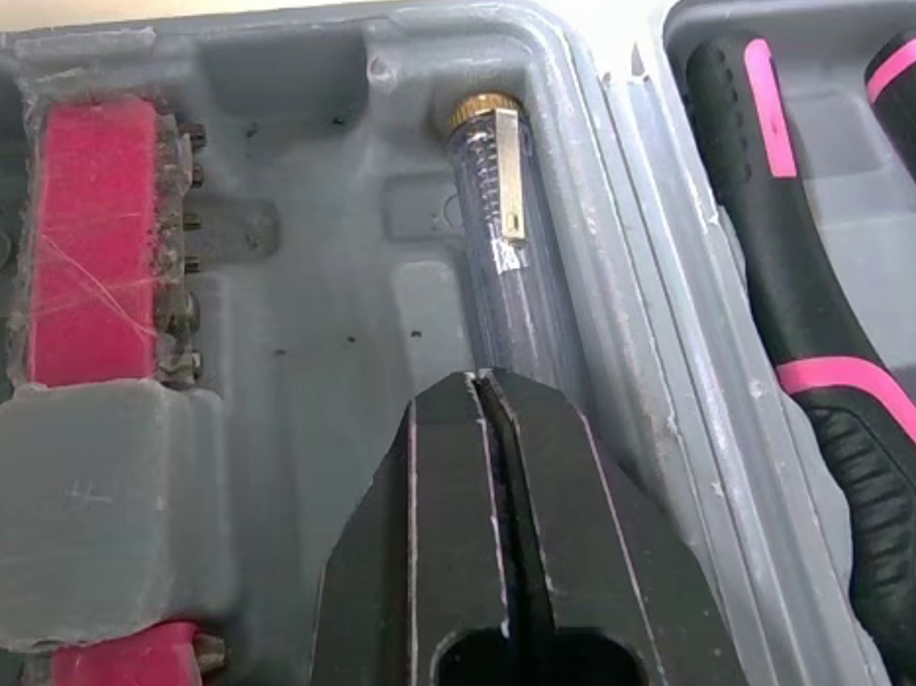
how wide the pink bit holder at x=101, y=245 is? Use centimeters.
1.7 cm
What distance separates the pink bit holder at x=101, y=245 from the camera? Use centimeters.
10.9 cm
